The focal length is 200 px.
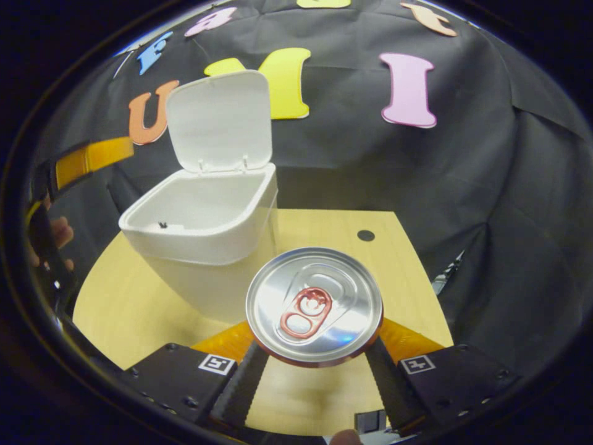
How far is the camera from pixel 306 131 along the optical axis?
512 mm

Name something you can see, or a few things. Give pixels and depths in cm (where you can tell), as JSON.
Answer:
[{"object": "bin", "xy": [202, 232], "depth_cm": 17.7}, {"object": "wooden desktop", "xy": [125, 309]}, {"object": "pop can", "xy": [315, 306], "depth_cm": 9.7}]

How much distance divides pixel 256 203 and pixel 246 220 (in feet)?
0.111

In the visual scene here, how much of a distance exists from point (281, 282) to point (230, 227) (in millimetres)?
100

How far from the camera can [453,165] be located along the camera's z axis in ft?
1.497

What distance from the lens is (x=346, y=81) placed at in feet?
1.292

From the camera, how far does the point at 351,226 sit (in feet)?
2.007

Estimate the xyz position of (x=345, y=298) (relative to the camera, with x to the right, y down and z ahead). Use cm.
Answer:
(2.6, 4.8, 9.9)

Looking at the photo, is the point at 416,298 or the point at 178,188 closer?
the point at 178,188

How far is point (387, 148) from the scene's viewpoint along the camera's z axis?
49.1 centimetres

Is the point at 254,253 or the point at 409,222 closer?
the point at 254,253

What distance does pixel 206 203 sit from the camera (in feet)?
1.176

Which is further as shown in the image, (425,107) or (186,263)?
(425,107)

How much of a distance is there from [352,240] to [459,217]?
44.0cm

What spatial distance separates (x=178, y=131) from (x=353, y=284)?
1.225 ft

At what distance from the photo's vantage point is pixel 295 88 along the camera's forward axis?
1.430 feet

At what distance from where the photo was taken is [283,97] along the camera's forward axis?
0.459m

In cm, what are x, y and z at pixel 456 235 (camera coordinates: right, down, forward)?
(62.0, 5.1, 57.7)
